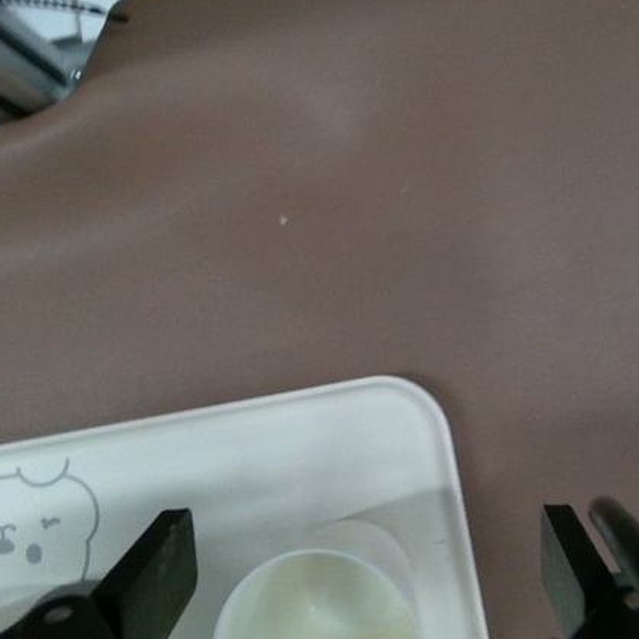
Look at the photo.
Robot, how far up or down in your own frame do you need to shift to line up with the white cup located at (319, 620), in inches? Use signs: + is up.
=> -4.3
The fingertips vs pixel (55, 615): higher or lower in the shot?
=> Higher
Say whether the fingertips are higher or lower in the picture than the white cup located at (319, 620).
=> Higher
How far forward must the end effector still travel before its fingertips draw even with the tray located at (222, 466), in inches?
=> 5.0
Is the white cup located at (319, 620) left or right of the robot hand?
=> left
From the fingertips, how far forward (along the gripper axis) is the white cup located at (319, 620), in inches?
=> 4.2
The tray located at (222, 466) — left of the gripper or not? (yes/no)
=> Yes
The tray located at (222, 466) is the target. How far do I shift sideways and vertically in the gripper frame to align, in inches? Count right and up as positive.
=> (-3.2, -1.5)
